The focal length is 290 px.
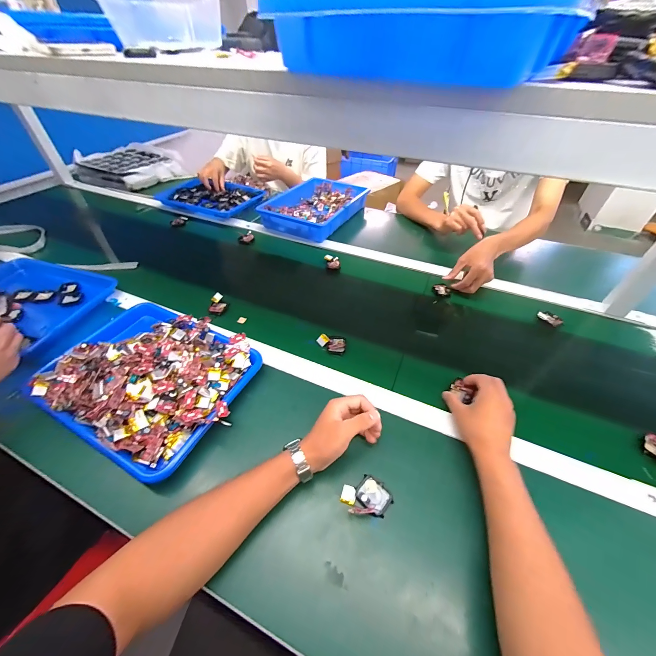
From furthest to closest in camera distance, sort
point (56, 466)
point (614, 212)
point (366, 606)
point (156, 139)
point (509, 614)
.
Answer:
point (614, 212) → point (156, 139) → point (56, 466) → point (366, 606) → point (509, 614)

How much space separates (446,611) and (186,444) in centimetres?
37.1

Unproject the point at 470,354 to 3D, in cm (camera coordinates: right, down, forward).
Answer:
(38.7, 7.3, 77.9)

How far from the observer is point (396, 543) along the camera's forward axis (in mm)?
354

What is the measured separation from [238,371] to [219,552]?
26.1 centimetres

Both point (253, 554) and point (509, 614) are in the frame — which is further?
point (253, 554)

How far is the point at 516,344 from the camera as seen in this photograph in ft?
2.33

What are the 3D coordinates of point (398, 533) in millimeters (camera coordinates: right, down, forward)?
(89, 258, 360)

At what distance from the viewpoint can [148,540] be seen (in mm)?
291

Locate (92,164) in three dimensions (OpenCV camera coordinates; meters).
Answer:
(-0.873, -0.605, 1.061)

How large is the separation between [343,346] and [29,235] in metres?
1.05

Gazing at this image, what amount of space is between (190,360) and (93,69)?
0.39 m

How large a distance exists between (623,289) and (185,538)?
879mm

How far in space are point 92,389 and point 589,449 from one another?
87.2 centimetres

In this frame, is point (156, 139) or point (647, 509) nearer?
point (647, 509)

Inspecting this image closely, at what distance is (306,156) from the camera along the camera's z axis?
3.620 feet

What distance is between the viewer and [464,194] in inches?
37.39

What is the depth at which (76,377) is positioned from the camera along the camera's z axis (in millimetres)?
464

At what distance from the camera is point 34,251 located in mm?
799

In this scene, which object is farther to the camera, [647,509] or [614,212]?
[614,212]

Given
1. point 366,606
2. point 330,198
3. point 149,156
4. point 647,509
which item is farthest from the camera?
point 149,156

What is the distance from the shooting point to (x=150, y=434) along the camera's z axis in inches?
16.40

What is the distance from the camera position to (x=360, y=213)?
1006 millimetres
